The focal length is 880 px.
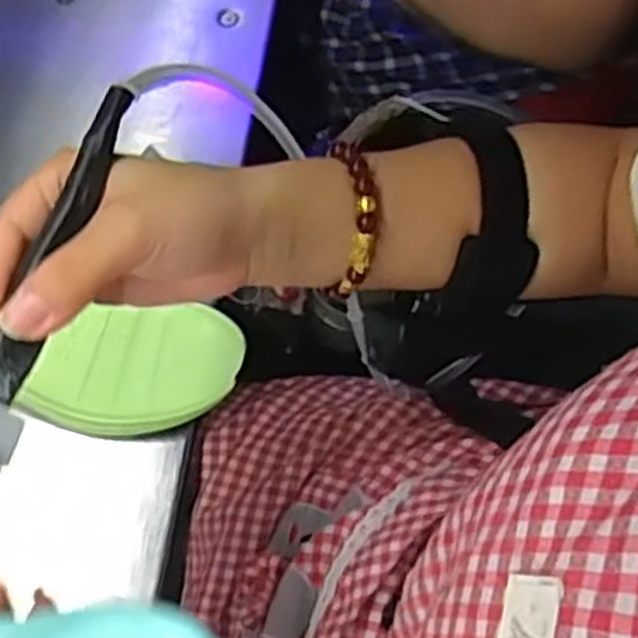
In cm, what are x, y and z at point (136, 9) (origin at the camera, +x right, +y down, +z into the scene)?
(-15.8, -26.6, 74.3)

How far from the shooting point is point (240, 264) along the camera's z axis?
1.103ft

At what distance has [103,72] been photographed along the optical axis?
0.730 meters

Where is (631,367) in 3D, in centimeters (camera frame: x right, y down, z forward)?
(9.6, 1.5, 29.0)

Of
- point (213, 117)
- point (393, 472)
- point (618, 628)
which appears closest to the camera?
point (618, 628)

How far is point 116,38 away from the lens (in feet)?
2.405

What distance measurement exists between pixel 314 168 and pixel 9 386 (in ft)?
0.483

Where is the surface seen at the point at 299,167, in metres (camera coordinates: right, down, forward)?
(-0.008, -0.060, 0.351)

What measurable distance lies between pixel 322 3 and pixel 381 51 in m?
0.088

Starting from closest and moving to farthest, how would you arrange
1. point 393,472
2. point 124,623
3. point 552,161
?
point 124,623 → point 552,161 → point 393,472

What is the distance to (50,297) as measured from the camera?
0.287m

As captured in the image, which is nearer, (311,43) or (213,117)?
(213,117)

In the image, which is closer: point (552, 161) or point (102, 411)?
point (552, 161)

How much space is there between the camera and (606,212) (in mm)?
402

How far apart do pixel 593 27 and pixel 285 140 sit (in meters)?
0.344

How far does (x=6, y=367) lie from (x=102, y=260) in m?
0.049

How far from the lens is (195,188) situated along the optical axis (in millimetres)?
322

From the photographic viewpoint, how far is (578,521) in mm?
261

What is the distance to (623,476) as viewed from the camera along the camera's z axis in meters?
0.259

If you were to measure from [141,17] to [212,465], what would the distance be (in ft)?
1.263

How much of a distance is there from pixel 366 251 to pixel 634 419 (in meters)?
0.131

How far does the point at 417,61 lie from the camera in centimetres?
88.0

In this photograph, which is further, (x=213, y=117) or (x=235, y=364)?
(x=213, y=117)
